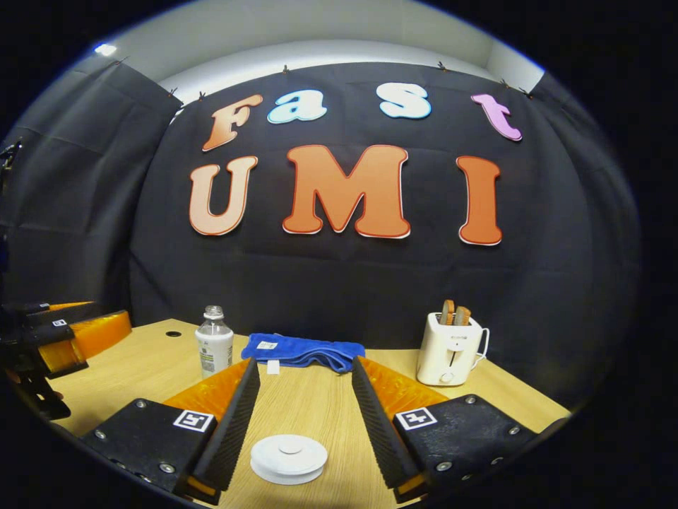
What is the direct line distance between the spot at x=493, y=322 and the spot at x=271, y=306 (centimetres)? Around 74.6 centimeters.
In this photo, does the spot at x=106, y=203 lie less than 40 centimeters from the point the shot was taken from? no
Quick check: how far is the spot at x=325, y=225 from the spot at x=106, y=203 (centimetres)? Roughly 97.7 centimeters.
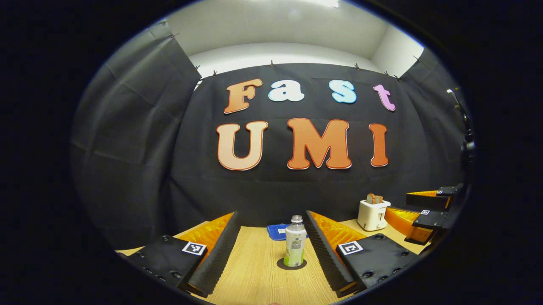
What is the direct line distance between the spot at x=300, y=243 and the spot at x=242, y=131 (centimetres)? Around 64.9 centimeters.
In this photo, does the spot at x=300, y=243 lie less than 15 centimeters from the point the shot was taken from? no
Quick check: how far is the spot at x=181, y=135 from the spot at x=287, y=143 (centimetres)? Roughly 66.5 centimeters.
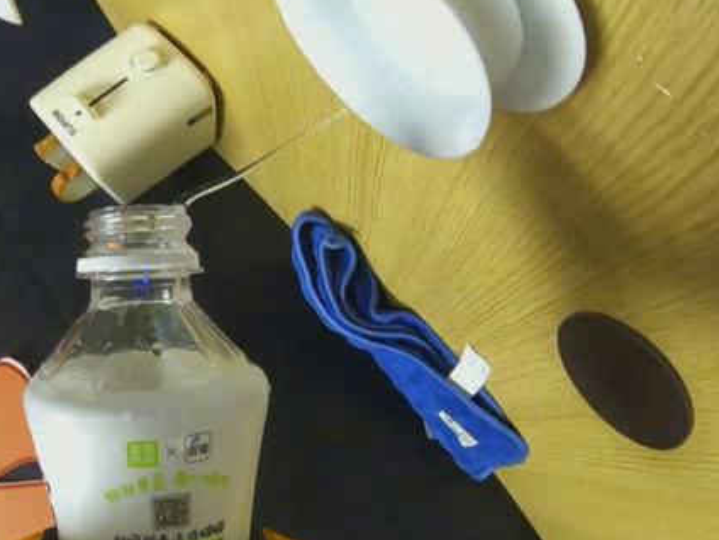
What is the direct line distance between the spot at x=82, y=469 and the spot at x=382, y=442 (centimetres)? Around 48.6 centimeters.
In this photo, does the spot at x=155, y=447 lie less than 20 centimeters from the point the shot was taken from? yes
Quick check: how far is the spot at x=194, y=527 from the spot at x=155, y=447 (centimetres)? Roughly 2.3 centimeters.
